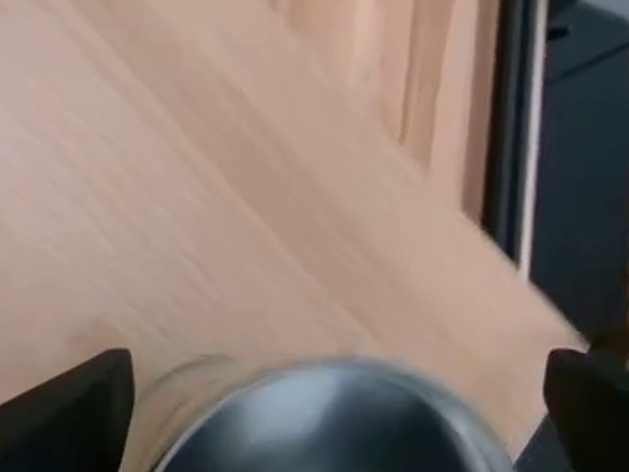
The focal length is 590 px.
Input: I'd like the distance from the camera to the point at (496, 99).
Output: 42.5 cm, roughly.
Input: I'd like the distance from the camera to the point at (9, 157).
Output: 18.4 cm, roughly.
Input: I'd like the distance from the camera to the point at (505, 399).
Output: 22.1 cm, roughly.
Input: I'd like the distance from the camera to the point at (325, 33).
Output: 39.5 cm, roughly.
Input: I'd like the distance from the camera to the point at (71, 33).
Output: 19.8 cm, roughly.
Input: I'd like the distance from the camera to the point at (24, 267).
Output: 17.8 cm, roughly.
